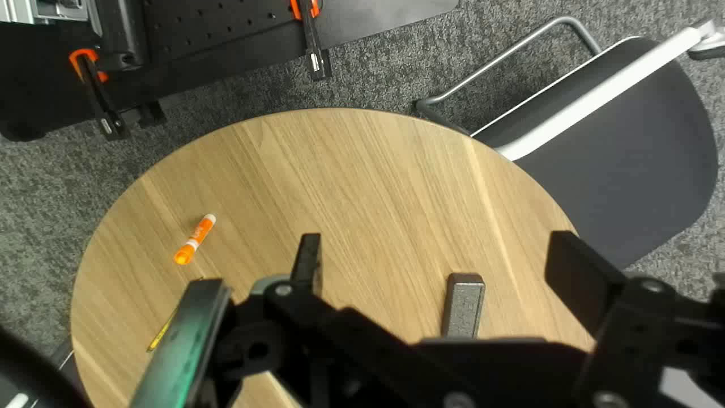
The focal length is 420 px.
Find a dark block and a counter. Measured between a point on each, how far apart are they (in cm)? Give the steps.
Dark block: pixel (464, 309), depth ≈ 66.3 cm
Counter: pixel (363, 199), depth ≈ 61.6 cm
Gap in the image plane ≈ 23.7 cm
Depth gap = 66.3 - 61.6 = 4.7 cm
Straight-line distance = √(gap in the image plane² + depth gap²) = √(23.7² + 4.7²) = 24.2 cm
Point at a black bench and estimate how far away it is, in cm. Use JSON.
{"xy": [220, 23], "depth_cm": 53.4}
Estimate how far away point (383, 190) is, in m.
0.613
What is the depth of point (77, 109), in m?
0.575
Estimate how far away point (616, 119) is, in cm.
75.2
